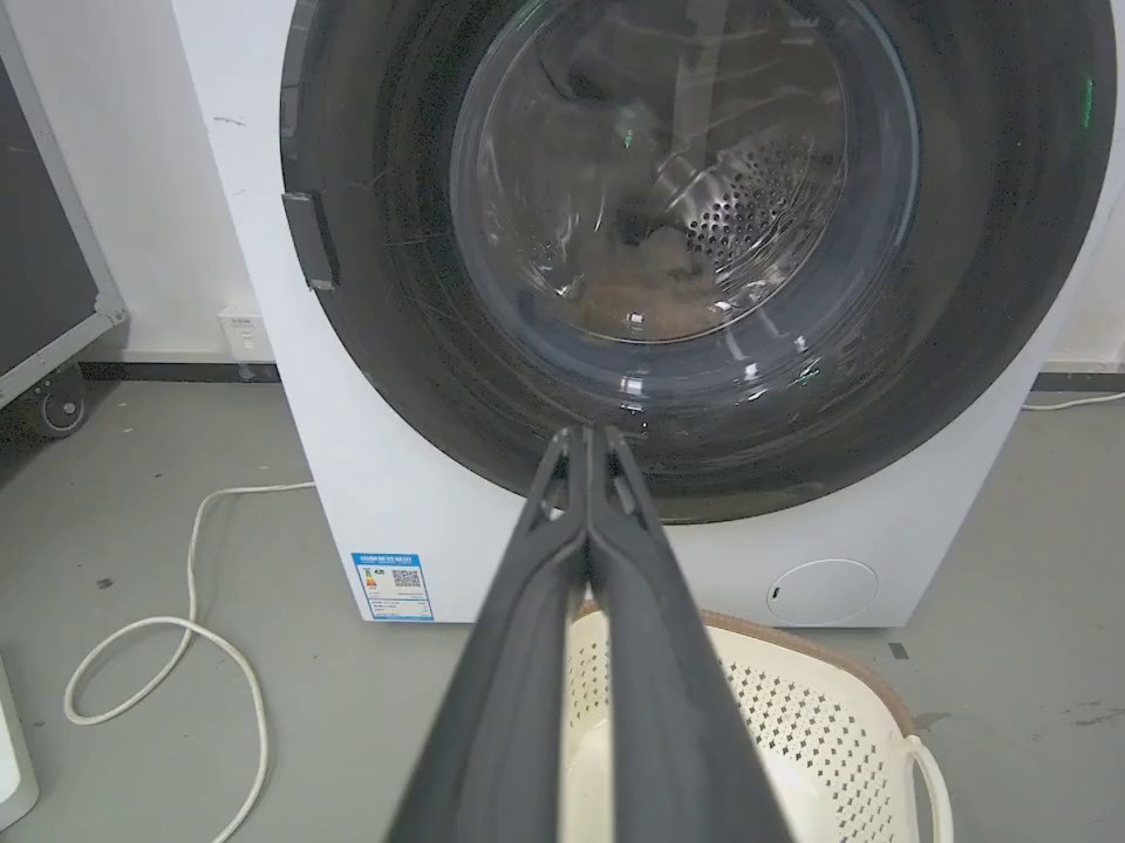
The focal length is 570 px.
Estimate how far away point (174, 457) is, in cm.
93.9
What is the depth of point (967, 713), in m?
0.586
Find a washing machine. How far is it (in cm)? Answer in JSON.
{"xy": [707, 224], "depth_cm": 42.6}
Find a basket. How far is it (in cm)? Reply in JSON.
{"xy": [841, 751], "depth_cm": 48.9}
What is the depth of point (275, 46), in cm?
33.1
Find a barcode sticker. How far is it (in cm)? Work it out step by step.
Pixel: (389, 571)
Endpoints: (360, 586), (426, 587)
Span in the image = √((426 − 360)² + (587 − 586)²) = 66 px
Real span ≈ 6.9 cm
Depth = focal length × real span / span in the image = 570 × 6.9 / 66 = 59.6 cm
